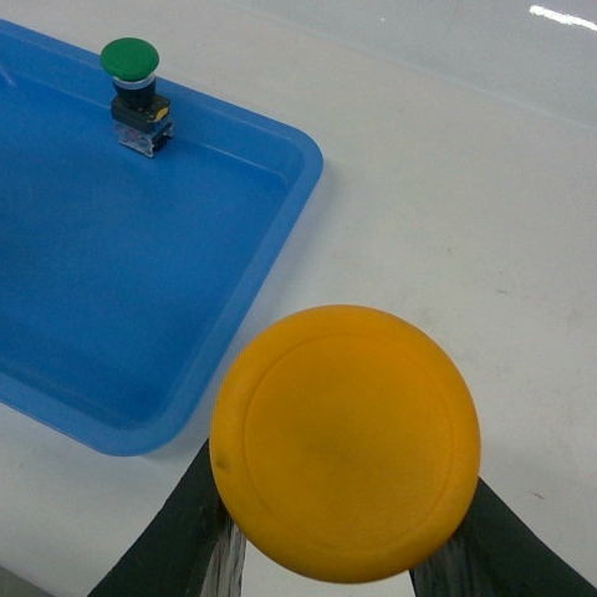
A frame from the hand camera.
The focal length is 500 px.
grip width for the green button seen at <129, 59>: 1.5 inches
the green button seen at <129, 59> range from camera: 12.8 inches
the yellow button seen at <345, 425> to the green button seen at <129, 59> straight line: 13.0 inches
